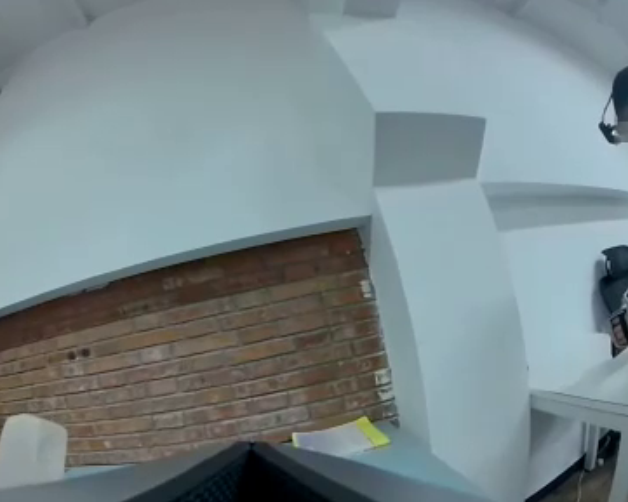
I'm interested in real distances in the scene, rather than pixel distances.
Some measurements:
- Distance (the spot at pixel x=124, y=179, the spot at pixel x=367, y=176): 774 mm
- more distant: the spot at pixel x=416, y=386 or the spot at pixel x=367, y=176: the spot at pixel x=367, y=176
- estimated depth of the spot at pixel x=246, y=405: 720 mm
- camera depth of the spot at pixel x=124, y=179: 744 mm
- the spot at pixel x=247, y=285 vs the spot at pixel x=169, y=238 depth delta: 131 mm
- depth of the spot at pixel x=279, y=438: 704 mm
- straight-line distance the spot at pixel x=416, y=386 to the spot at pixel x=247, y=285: 610 mm
